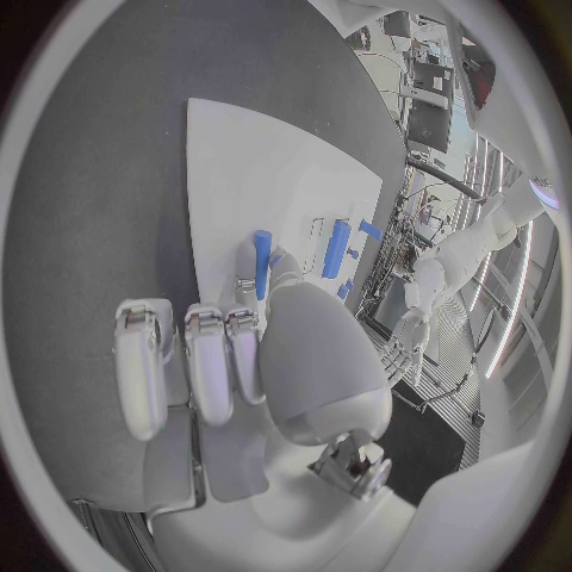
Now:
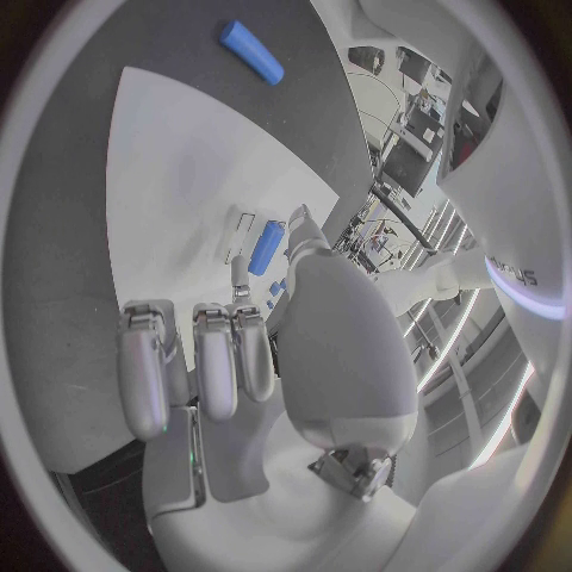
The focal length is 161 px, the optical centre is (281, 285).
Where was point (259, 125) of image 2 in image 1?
[310, 133]
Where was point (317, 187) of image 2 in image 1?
[364, 177]
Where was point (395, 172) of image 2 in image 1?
[420, 135]
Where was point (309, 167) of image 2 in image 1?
[355, 159]
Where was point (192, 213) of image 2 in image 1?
[272, 229]
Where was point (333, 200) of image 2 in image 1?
[378, 186]
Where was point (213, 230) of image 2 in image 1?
[291, 242]
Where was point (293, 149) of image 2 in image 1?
[340, 147]
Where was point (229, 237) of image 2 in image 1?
[304, 246]
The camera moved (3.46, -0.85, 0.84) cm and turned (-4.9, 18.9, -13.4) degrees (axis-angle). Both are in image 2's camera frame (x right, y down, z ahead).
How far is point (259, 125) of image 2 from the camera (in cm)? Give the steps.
Same point in image 1: (310, 133)
Lens distortion: too large to triangulate
Depth by eye ≈ 11.6 cm
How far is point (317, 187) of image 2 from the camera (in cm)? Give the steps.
Same point in image 1: (364, 177)
Lens distortion: too large to triangulate
Depth by eye ≈ 25.1 cm
